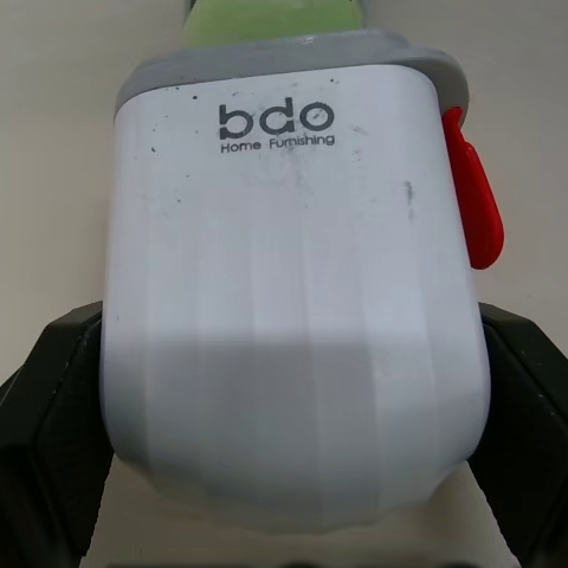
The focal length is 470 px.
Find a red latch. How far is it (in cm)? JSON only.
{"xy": [475, 197], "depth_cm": 8.5}
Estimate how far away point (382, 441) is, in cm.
6.3
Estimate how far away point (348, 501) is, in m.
0.064
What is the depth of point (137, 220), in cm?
7.5
